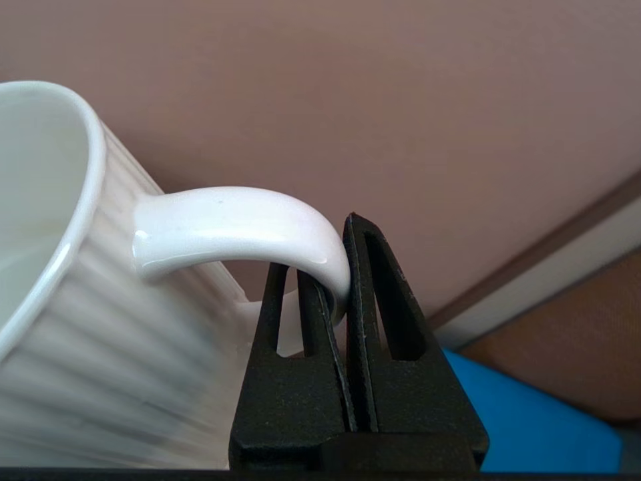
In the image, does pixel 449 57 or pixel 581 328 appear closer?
pixel 449 57

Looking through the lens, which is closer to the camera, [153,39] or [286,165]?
[153,39]

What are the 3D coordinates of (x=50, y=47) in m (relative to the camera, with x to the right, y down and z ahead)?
(-0.203, -0.145, 0.310)

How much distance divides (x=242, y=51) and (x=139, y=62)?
0.081m

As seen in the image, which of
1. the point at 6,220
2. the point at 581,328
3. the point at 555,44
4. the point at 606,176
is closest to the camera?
the point at 6,220

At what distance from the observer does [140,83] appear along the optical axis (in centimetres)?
32.7

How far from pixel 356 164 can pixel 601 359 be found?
32.9 cm

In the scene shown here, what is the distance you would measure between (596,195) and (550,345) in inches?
7.29

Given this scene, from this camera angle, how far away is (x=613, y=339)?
0.427 meters

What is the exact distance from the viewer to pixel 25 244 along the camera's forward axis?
126 millimetres

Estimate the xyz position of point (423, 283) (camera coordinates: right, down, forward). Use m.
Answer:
(0.123, 0.052, 0.522)

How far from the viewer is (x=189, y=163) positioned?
0.395 meters

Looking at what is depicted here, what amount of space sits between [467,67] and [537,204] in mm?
161

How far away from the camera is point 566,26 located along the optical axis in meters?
0.263

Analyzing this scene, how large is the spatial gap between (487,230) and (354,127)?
0.590ft

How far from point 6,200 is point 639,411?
63.5 cm

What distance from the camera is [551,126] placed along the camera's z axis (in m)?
0.321

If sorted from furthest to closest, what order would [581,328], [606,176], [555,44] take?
[581,328]
[606,176]
[555,44]

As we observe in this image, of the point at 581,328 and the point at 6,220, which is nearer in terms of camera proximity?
the point at 6,220

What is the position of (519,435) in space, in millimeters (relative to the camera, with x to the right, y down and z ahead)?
(222, 219, 488)

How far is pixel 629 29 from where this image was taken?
261 mm

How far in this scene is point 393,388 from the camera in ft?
0.247

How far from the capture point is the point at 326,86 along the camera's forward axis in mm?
315
